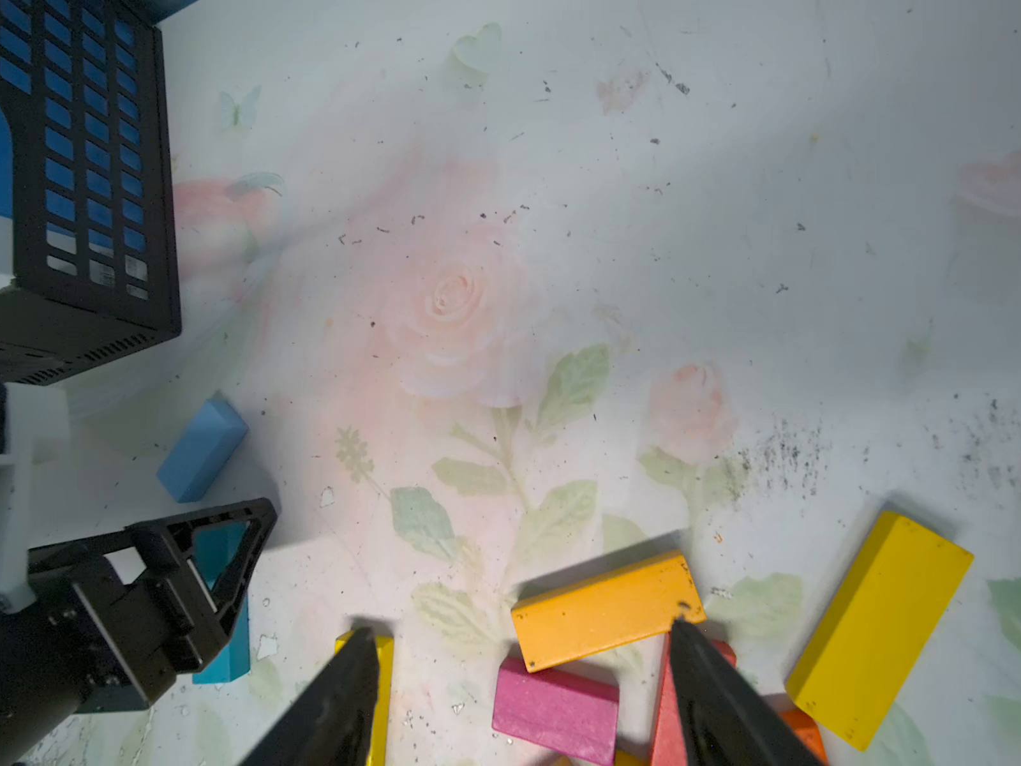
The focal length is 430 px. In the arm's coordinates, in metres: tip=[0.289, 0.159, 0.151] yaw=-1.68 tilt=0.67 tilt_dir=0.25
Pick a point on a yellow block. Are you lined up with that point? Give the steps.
Yellow block: at (909, 567)
Where the gripper would land if lowered vertically: (587, 536)
Offset right in the picture ≈ 0.135 m
Offset up in the picture ≈ -0.003 m
Picture right, in the arm's axes = (cos(yaw), sin(yaw)) = (cos(-1.68), sin(-1.68)) = (-0.109, -0.994)
Picture up, in the arm's axes = (-sin(yaw), cos(yaw)) = (0.994, -0.109)
Move = offset right * picture right + offset up * picture up = 0.135 * (-0.109, -0.994) + (-0.003) * (0.994, -0.109) = (-0.018, -0.134) m
Goal = tip + move = (0.289, 0.159) + (-0.018, -0.134) = (0.271, 0.025) m
Length of the move = sqrt((-0.018)^2 + (-0.134)^2) = 0.135 m
Lined up (within 0.02 m)? 0.135 >= 0.02, so no
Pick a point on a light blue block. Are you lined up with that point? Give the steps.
Light blue block: at (216, 432)
Where the gripper would land if lowered vertically: (587, 536)
Offset right in the picture ≈ -0.238 m
Offset up in the picture ≈ 0.052 m
Picture right, in the arm's axes = (cos(yaw), sin(yaw)) = (cos(-1.68), sin(-1.68)) = (-0.109, -0.994)
Picture up, in the arm's axes = (-sin(yaw), cos(yaw)) = (0.994, -0.109)
Move = offset right * picture right + offset up * picture up = -0.238 * (-0.109, -0.994) + 0.052 * (0.994, -0.109) = (0.078, 0.231) m
Goal = tip + move = (0.289, 0.159) + (0.078, 0.231) = (0.367, 0.390) m
Length of the move = sqrt(0.078^2 + 0.231^2) = 0.244 m
Lined up (within 0.02 m)? 0.244 >= 0.02, so no
